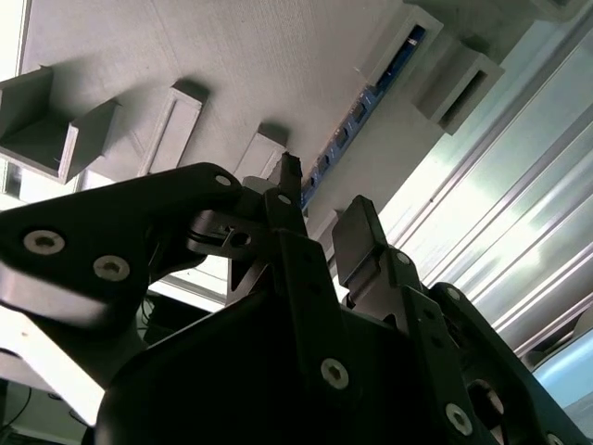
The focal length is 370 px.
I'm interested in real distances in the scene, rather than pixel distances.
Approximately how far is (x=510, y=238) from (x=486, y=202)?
3.7 centimetres

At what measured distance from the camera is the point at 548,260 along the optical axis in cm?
25.3

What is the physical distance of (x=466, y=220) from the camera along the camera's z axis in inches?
9.25

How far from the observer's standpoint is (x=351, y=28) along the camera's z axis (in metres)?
0.171

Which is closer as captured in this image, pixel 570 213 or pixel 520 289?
pixel 570 213

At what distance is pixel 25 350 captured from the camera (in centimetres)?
6.6

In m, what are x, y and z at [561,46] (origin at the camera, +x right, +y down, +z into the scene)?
(0.133, -0.087, 0.182)

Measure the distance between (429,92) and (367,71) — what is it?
0.038 meters

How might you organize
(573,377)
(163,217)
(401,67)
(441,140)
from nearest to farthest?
(163,217)
(401,67)
(441,140)
(573,377)

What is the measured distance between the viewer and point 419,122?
7.64 inches

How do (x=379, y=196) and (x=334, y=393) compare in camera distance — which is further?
(x=379, y=196)

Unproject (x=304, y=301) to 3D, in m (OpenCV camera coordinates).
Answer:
(0.002, 0.017, 0.076)

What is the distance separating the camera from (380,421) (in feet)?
0.212

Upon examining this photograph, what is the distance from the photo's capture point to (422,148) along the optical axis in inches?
7.94

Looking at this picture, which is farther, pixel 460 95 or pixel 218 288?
pixel 218 288

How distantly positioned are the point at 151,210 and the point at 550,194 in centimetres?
23.8

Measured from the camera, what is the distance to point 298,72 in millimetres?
182

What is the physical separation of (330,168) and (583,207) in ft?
0.562

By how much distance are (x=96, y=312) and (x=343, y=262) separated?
0.305ft

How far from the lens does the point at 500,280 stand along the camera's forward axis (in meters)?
0.263

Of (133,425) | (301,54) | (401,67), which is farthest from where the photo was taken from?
(301,54)

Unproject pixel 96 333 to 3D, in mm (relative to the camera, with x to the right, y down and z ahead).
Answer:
(-35, 20, 65)

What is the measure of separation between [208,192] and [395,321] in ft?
0.198
